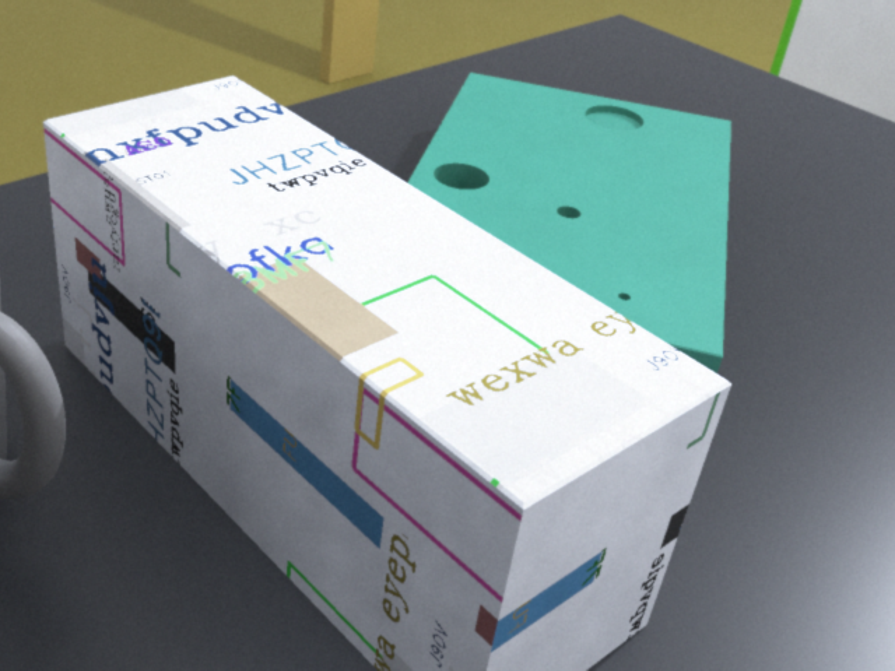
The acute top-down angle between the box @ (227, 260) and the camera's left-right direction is 47°.
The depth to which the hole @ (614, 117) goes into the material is 0.3 cm.
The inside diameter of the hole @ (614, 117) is 2.6 cm.
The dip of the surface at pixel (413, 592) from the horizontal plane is 90°.
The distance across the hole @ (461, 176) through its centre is 2.2 cm.
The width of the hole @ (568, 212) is 0.9 cm.
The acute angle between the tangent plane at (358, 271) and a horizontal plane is 0°.
